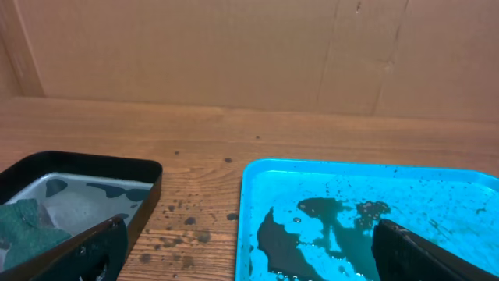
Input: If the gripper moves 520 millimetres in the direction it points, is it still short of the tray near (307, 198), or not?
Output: No.
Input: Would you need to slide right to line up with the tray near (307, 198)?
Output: Yes.
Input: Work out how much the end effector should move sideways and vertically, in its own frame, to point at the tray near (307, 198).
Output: Right 79 millimetres, down 152 millimetres.
